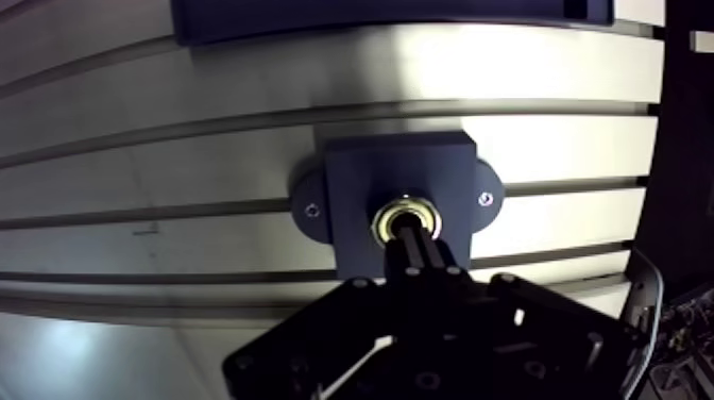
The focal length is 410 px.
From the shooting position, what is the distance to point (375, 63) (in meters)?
0.20

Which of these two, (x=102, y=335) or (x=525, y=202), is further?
(x=102, y=335)

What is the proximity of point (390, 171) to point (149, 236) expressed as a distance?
0.523 feet

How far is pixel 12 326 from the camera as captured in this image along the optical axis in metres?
0.28

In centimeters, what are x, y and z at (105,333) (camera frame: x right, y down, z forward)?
(-18.4, 10.1, 26.9)

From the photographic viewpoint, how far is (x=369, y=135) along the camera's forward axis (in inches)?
8.20

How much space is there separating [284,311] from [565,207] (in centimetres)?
19.5

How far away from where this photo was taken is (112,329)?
26.6cm

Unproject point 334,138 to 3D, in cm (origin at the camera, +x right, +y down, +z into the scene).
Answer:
(-0.4, -3.4, 20.9)

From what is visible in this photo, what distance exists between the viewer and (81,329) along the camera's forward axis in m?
0.27

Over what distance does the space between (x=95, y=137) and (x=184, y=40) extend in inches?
4.03

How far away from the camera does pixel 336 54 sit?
0.20 meters

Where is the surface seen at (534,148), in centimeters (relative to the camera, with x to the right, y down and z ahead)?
(11.1, -3.2, 21.4)

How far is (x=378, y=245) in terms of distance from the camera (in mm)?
211

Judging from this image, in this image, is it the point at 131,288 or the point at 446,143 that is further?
the point at 131,288

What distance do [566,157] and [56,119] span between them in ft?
1.04

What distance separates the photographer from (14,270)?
10.32 inches

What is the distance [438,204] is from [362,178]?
4.1cm

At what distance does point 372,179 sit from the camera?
0.20 m

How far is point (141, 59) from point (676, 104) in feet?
1.13

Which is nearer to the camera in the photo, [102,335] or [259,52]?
[259,52]
